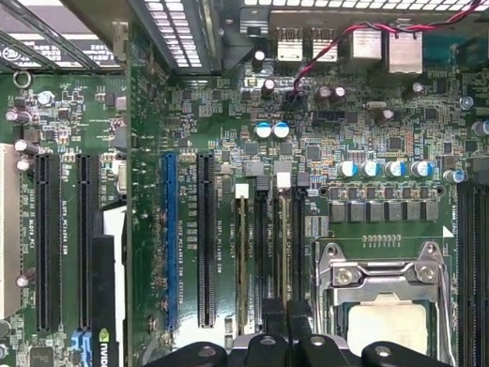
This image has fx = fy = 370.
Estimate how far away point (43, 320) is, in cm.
18.5
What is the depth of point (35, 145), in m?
0.190
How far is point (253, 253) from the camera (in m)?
0.199
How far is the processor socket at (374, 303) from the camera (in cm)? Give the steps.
Real span ≈ 7.4 cm
Edge pixels: (314, 303), (450, 303)
Span in pixels = 450 - 314 = 136 px
Depth = focal length × real span / span in pixels = 370 × 7.4 / 136 = 20.1 cm
